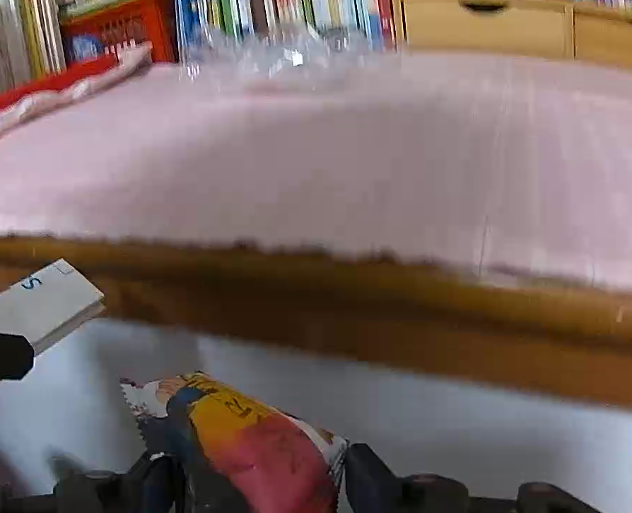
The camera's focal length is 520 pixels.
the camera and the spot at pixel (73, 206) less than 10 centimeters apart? no
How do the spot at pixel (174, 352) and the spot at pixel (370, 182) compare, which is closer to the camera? spot at pixel (370, 182)
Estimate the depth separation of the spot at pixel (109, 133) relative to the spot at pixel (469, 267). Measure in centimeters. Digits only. 24.4
